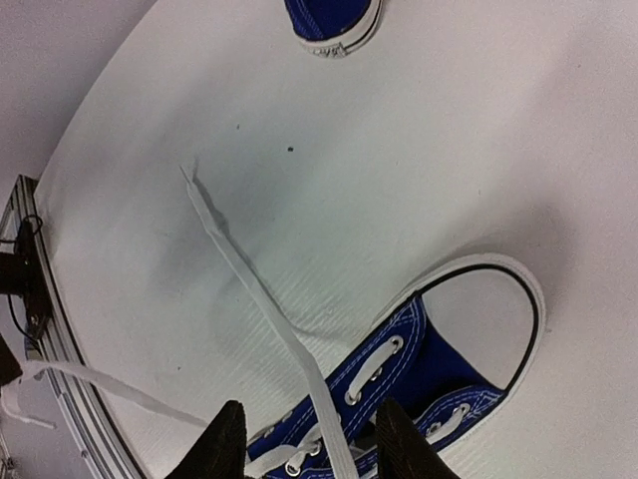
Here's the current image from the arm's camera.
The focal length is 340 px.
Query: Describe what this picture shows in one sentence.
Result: Two black gripper fingers are over a blue canvas shoe with loose white laces on a white surface, with part of another blue shoe at the top of the view.
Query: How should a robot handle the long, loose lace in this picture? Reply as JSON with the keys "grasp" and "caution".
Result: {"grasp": "Pinch the lace gently near its free end and lift it slowly.", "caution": "Avoid yanking it, since that could drag the shoe or tangle the lace."}
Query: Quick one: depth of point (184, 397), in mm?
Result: 266
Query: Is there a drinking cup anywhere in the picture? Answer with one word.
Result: No
